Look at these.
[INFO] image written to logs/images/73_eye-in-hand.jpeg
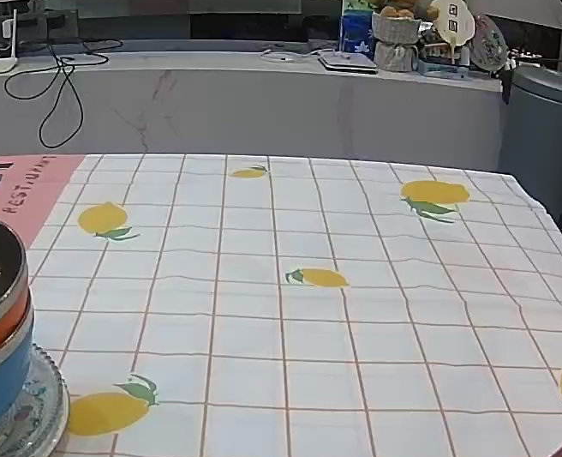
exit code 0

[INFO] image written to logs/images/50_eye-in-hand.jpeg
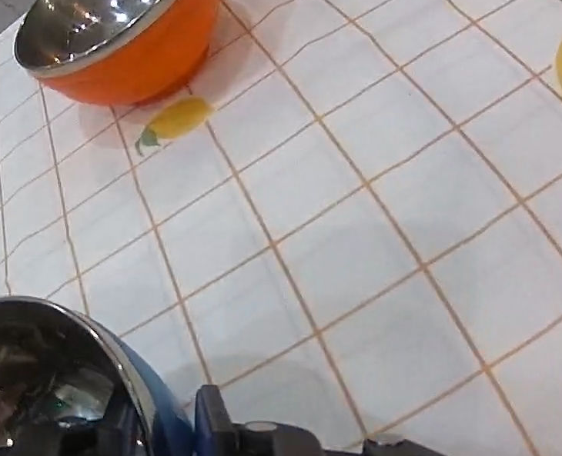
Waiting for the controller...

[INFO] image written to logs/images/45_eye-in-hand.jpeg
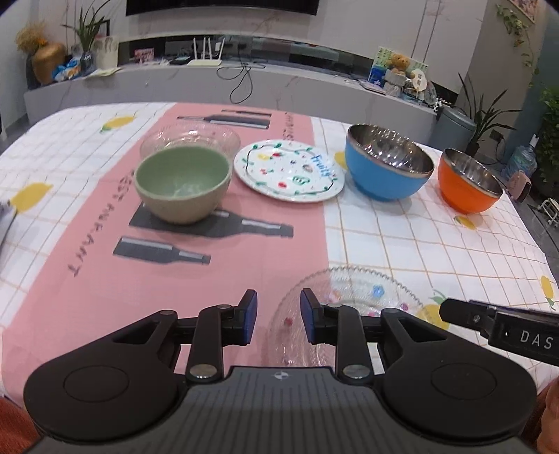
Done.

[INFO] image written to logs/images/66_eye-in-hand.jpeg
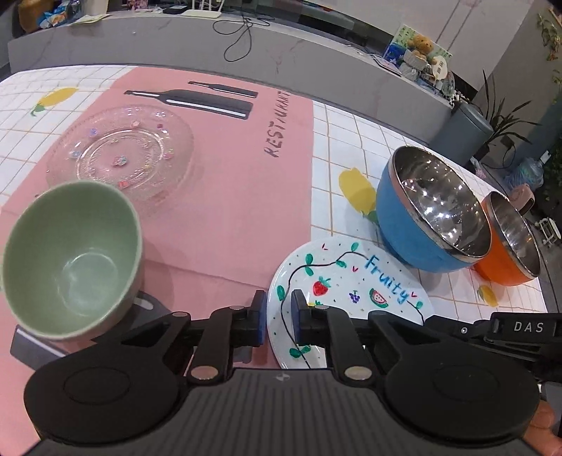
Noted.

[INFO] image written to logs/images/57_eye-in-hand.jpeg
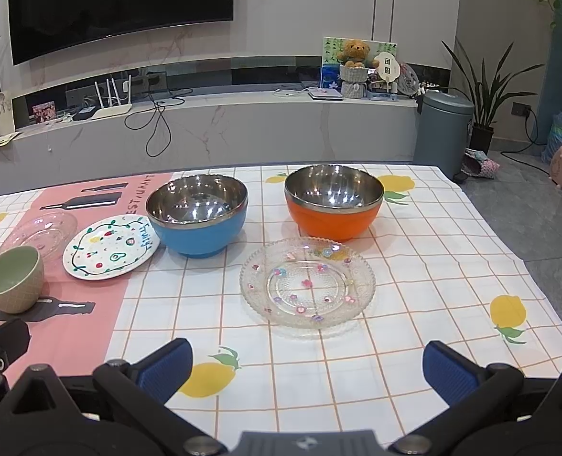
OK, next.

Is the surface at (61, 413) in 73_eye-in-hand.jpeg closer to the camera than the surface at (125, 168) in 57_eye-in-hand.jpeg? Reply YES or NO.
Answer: YES
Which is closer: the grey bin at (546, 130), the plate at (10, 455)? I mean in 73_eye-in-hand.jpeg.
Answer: plate
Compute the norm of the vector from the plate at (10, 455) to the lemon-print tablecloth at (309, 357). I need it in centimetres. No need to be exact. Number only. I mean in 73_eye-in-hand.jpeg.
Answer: 21
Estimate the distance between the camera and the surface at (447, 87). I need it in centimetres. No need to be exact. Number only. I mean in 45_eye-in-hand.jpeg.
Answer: 135
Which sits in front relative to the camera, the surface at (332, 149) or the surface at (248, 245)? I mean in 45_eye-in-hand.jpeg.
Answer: surface at (248, 245)
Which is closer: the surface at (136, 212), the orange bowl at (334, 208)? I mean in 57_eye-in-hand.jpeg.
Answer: orange bowl at (334, 208)
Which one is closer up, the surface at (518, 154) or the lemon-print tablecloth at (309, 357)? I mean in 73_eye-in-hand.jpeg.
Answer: lemon-print tablecloth at (309, 357)
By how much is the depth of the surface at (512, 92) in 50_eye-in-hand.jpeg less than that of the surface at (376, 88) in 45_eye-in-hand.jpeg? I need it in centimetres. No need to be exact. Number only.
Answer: 110
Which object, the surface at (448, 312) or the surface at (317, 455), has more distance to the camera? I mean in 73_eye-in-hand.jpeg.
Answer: surface at (448, 312)
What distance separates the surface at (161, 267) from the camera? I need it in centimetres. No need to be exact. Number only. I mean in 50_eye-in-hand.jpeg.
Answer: 27
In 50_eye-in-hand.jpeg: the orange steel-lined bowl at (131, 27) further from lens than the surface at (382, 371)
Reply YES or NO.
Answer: YES
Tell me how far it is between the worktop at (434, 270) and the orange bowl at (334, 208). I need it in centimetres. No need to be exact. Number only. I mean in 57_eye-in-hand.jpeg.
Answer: 15
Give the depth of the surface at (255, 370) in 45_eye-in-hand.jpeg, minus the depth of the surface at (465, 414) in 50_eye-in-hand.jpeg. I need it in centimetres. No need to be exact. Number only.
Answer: -13
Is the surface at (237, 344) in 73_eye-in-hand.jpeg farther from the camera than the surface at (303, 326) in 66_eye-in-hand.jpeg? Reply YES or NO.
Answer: YES
